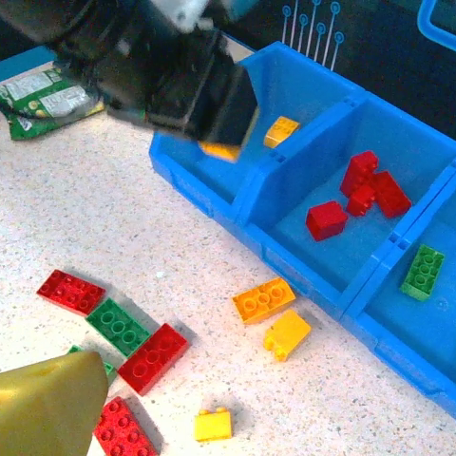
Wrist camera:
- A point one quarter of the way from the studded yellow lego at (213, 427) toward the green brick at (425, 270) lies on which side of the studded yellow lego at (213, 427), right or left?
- Right.
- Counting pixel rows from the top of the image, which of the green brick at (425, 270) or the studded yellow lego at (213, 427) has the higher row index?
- The studded yellow lego.
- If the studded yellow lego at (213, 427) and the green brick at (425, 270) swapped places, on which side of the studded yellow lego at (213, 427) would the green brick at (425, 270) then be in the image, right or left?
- Left.
